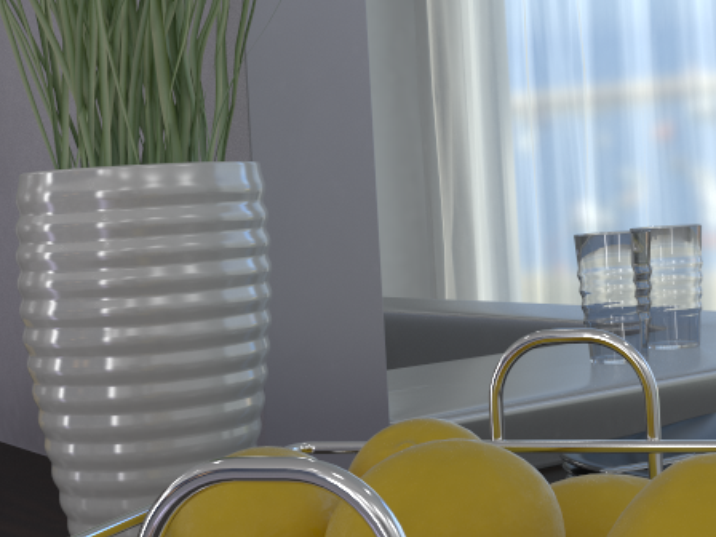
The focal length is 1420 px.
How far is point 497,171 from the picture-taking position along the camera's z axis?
18.3 ft

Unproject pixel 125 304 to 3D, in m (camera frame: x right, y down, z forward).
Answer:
(-0.13, 0.02, 0.81)

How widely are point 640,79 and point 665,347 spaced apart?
12.0ft

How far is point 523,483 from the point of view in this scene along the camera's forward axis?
13.6 inches

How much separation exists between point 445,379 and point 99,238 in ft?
1.68

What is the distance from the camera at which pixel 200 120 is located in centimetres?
84

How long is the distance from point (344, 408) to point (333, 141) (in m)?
0.19

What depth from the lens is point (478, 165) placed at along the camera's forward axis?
5.74 meters

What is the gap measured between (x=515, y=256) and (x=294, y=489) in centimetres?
523

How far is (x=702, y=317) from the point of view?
5.44 feet

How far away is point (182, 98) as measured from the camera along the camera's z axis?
0.87 m

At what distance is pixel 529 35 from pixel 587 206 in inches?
27.3

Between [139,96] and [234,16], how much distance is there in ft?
0.53

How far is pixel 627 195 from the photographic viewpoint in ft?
16.4

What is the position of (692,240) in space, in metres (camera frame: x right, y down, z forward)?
(0.32, -0.03, 1.35)

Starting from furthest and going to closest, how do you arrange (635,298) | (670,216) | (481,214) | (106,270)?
(481,214)
(670,216)
(635,298)
(106,270)

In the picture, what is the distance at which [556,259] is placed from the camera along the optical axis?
5.31 m

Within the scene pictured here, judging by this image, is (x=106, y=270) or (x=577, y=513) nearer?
(x=577, y=513)

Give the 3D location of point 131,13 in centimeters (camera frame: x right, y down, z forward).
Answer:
(-13, -15, 85)

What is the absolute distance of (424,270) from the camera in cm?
619

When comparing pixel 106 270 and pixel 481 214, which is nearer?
pixel 106 270

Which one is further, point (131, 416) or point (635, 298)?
point (635, 298)

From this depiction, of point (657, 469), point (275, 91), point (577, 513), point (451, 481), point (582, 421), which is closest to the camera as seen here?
point (451, 481)
